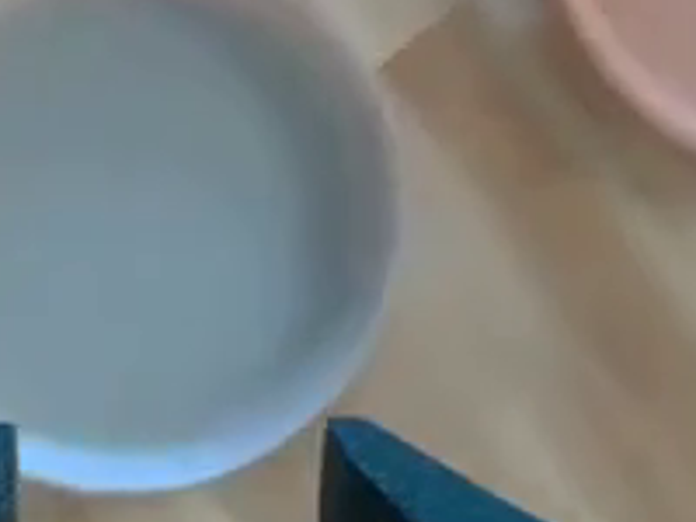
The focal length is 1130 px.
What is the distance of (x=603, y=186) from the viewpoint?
410mm

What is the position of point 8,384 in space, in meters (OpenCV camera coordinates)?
(-0.118, 0.043, 0.383)

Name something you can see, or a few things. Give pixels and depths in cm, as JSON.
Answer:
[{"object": "beige plate", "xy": [120, 220], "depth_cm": 38.9}]

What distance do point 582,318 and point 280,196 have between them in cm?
10.9

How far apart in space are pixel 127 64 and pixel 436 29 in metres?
0.106

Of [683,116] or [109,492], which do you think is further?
[683,116]

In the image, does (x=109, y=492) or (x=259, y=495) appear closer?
(x=109, y=492)

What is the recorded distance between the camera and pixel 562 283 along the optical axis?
1.338ft

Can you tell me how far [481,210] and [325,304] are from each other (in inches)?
2.42

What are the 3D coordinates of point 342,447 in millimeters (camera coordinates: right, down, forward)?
(-1, 16, 100)

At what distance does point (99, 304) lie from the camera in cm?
38.8

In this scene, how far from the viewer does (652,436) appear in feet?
1.349

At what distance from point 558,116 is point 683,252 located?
6.1 cm

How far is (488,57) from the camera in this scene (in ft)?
1.329

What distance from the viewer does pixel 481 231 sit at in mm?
405

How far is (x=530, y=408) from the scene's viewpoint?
0.407m

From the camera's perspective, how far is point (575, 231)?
40.9cm
